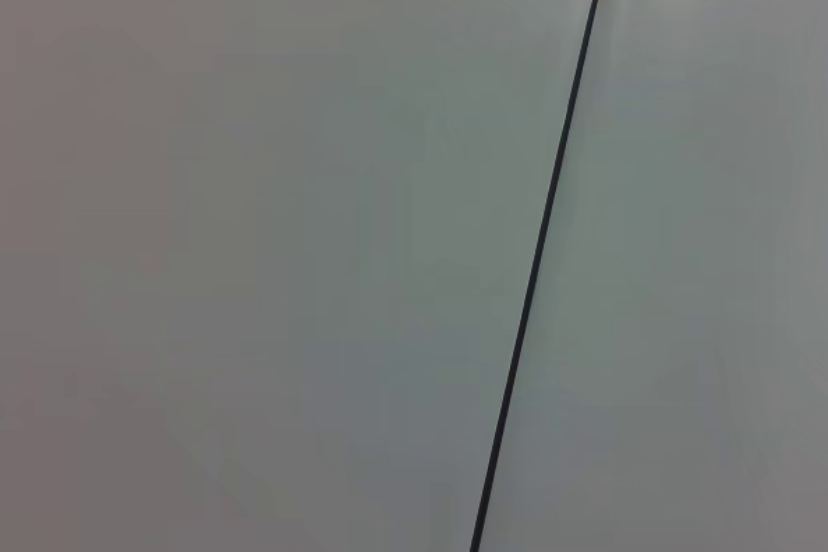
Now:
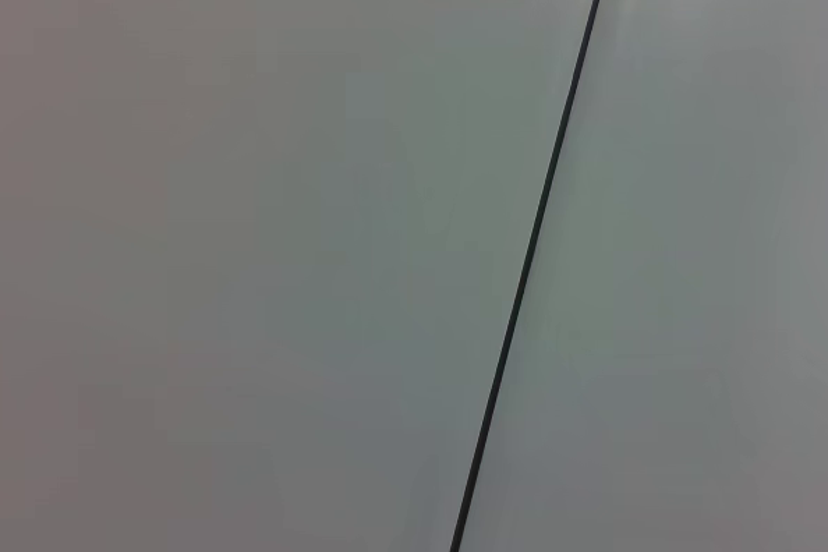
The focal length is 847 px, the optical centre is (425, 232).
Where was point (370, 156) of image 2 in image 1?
[372, 176]
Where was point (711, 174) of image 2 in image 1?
[712, 181]
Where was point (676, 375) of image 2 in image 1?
[684, 385]
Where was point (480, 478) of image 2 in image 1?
[493, 495]
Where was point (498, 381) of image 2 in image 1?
[507, 397]
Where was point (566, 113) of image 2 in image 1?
[566, 124]
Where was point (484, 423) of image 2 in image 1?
[495, 439]
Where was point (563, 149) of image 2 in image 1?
[564, 161]
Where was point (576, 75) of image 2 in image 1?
[574, 85]
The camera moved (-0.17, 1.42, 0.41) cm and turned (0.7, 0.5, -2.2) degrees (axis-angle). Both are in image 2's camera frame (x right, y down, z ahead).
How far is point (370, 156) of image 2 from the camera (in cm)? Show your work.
Same point in image 1: (372, 176)
Lens distortion: small
Corrected for the turn = (372, 176) rotated by (-0.7, -0.5, 2.2) degrees = (367, 184)
Shift in y = 184 - 156 = 28 px
Pixels from centre = 184 - 232 = -48 px
Depth = (focal length × move down - pixels from centre × move ahead) / shift = (847 × 1.42 - (-48) × 0.41) / 28 = (1202.74 - (-19.68)) / 28 = 1222.42 / 28 = 43.7 cm
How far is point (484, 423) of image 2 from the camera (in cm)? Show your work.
Same point in image 1: (495, 439)
Lens distortion: small
Corrected for the turn = (495, 439) rotated by (-0.7, -0.5, 2.2) degrees = (480, 452)
Shift in y = 452 - 423 = 29 px
Pixels from centre = 452 - 232 = 220 px
Depth = (focal length × move down - pixels from centre × move ahead) / shift = (847 × 1.42 - 220 × 0.41) / 29 = (1202.74 - 90.2) / 29 = 1112.54 / 29 = 38.4 cm
